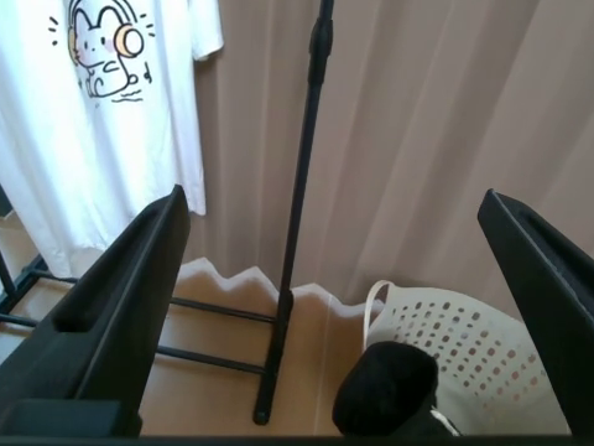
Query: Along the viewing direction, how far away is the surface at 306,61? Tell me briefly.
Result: Its depth is about 830 mm.
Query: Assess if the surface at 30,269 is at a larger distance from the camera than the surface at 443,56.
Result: yes
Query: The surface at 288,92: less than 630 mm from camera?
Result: no
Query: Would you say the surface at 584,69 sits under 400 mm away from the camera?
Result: no
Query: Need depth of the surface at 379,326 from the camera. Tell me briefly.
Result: Looks like 857 mm.
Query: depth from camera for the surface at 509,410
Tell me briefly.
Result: 887 mm.
